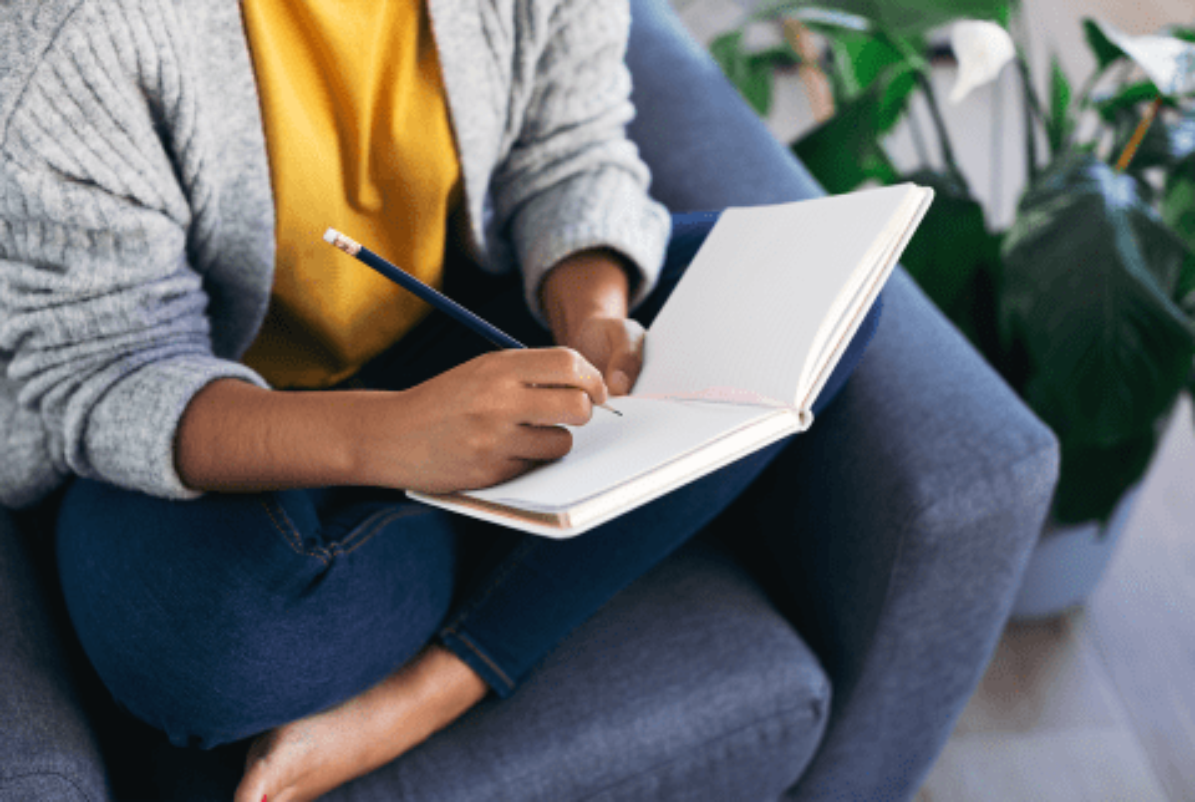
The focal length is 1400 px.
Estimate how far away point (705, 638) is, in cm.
85.6
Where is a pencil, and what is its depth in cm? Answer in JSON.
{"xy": [429, 295], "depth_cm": 69.0}
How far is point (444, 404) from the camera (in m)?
0.677
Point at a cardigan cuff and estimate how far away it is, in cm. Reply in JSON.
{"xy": [148, 424], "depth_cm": 73.0}
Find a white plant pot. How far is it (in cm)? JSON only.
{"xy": [1071, 561], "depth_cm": 112.4}
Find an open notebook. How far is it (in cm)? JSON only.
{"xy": [720, 359], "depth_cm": 71.3}
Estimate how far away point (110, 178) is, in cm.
71.8
